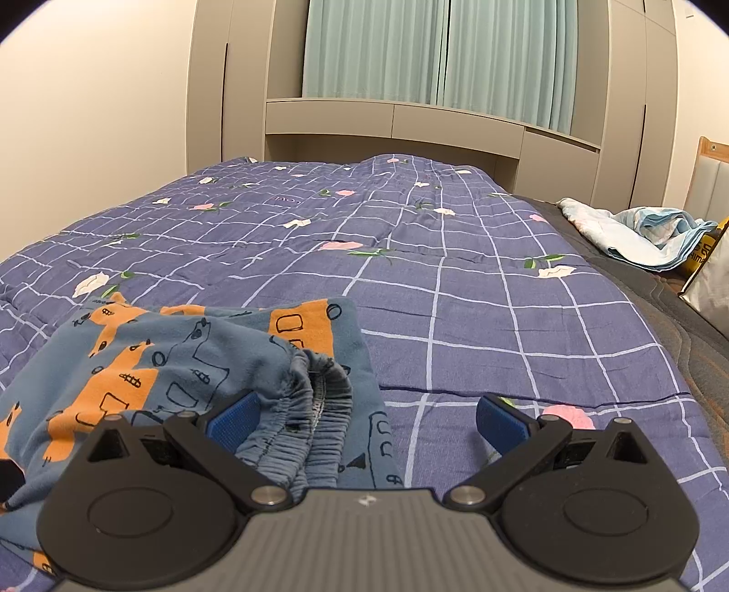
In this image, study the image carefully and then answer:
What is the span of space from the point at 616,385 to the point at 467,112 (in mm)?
1672

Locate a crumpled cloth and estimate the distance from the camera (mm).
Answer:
[638,228], 729 mm

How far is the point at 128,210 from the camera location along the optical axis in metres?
0.539

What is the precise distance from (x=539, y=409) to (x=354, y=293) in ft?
0.513

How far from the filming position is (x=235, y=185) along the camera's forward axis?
74.2 cm

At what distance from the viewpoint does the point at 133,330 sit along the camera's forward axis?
0.162m

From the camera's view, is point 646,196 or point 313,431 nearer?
point 313,431

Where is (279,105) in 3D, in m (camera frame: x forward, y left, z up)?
(1.528, 0.489, 1.141)

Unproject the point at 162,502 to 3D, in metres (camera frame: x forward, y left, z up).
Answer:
(0.046, 0.038, -0.034)

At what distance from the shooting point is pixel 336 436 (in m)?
0.139

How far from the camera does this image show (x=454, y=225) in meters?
0.484

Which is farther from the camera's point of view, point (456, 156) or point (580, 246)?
point (456, 156)

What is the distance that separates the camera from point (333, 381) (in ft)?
0.510

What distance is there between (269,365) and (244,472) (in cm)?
9.1

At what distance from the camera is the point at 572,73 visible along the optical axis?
147.1 centimetres

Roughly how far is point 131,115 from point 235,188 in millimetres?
1225

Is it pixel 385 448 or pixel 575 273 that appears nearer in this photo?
pixel 385 448

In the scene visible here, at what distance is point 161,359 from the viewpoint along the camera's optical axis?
149mm
